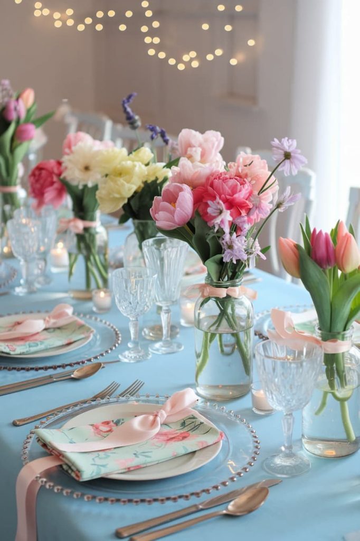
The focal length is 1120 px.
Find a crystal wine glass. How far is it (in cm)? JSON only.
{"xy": [287, 393], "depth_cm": 148.1}
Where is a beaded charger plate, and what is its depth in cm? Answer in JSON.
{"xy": [159, 488], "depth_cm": 146.4}
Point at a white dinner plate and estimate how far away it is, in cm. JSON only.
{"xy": [154, 469], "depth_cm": 149.3}
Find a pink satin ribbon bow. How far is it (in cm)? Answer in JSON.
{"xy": [138, 425], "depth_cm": 157.5}
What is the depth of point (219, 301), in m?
1.743
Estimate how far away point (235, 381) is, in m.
1.761
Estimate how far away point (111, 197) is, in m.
2.066
